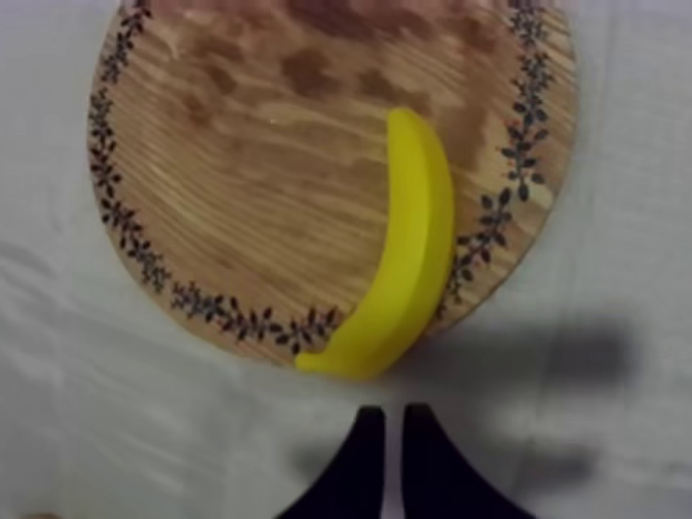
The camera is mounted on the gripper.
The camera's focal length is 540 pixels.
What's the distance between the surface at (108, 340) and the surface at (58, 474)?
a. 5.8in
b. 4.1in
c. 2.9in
a
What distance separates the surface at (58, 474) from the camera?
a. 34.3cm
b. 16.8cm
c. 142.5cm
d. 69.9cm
a
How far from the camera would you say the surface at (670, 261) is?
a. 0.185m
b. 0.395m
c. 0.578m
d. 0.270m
a
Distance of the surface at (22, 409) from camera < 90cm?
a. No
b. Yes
b
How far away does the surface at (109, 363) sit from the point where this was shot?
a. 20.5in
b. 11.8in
b
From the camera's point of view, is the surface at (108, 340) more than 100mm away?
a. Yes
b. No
a
